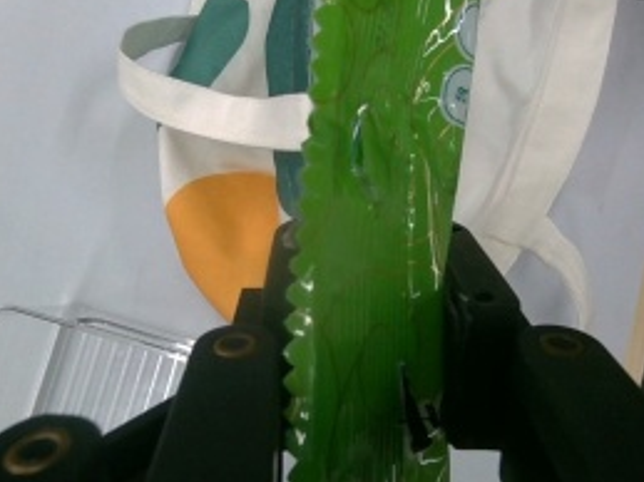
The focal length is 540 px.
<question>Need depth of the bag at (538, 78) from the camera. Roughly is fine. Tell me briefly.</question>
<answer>Maybe 299 mm.</answer>
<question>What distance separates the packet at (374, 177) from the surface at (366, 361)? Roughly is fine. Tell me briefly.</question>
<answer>Approximately 26 mm.</answer>
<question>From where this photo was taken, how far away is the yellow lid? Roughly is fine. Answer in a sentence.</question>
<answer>I can't tell, because I don't see any yellow lid.</answer>
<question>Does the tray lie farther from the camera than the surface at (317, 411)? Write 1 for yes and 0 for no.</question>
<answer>1</answer>
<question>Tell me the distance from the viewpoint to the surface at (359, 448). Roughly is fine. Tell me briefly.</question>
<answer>About 78 mm from the camera.</answer>
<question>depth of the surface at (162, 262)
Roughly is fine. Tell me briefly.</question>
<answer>About 345 mm.</answer>
